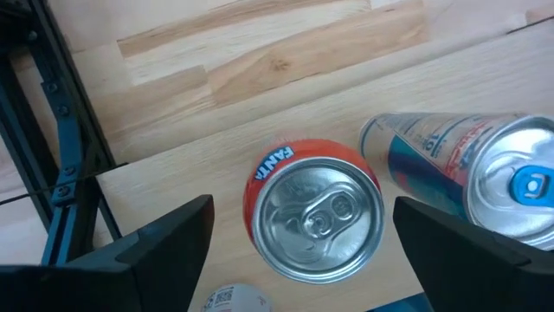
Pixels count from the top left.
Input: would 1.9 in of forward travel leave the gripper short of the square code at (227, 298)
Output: yes
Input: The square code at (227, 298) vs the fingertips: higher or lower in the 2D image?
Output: lower
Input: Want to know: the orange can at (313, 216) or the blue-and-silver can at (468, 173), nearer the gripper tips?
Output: orange can
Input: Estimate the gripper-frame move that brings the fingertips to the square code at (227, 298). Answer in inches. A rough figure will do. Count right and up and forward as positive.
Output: [-2, -5, 3]
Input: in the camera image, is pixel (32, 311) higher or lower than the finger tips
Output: lower
